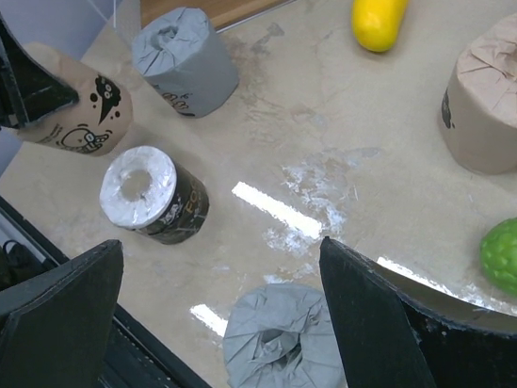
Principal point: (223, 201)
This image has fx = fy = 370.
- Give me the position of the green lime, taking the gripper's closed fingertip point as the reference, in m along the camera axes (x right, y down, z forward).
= [0.240, 0.020, 0.167]
